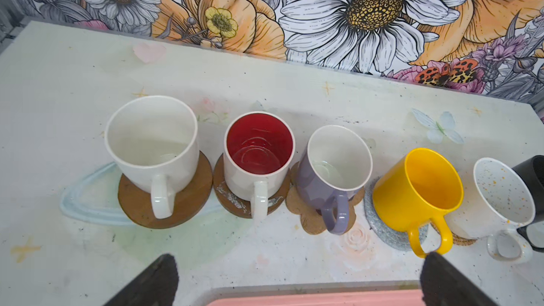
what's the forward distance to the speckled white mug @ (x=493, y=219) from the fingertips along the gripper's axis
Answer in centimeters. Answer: 17.6
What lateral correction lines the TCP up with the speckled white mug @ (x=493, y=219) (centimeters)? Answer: 25.2 right
